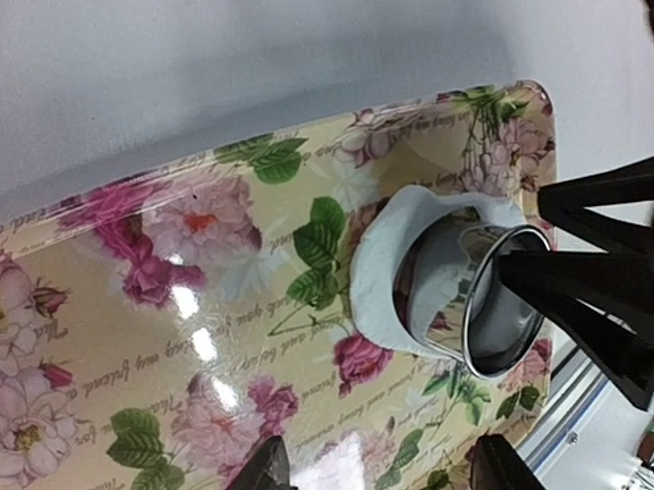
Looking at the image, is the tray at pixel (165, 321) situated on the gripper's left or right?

left

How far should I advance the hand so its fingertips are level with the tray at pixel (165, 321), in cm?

3

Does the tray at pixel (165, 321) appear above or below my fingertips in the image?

above

